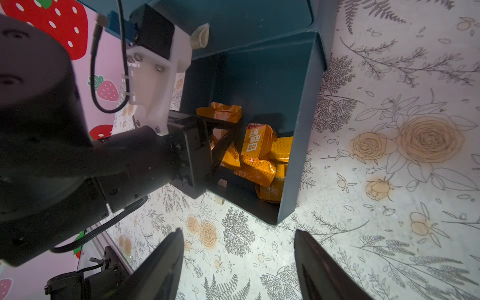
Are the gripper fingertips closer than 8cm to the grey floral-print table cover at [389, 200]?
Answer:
no
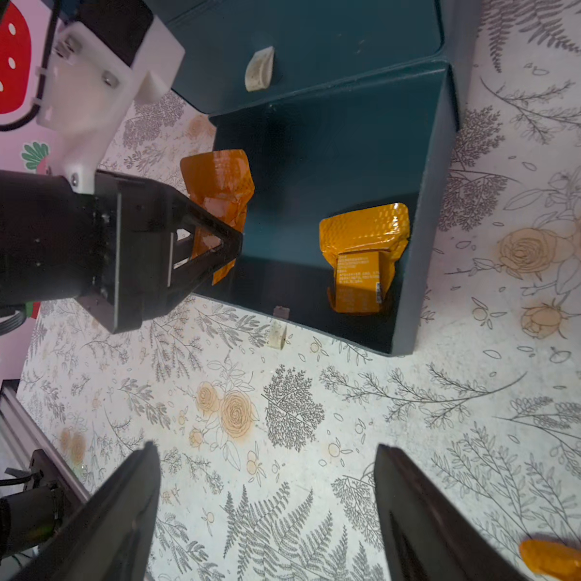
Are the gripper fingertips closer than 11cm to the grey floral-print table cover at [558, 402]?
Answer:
no
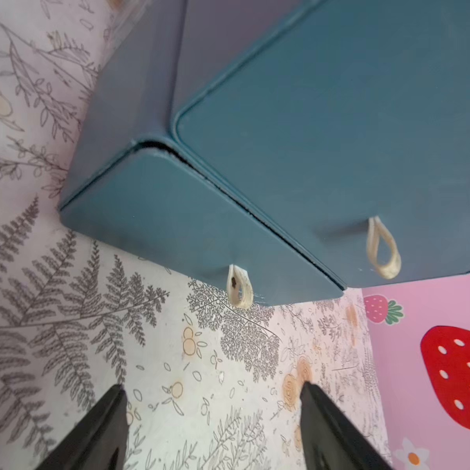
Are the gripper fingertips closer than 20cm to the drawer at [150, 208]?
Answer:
yes
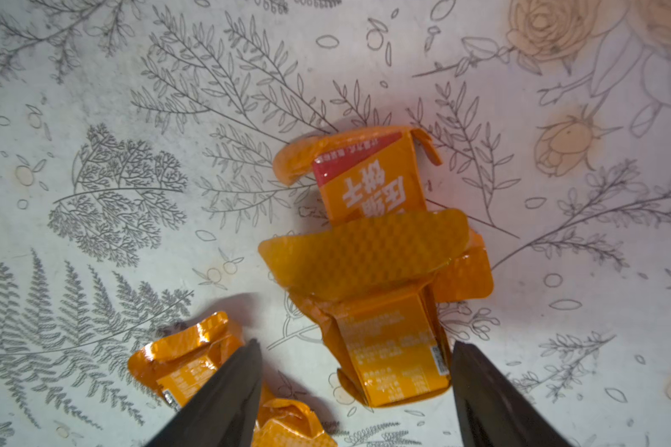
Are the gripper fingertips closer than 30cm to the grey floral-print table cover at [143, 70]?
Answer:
yes
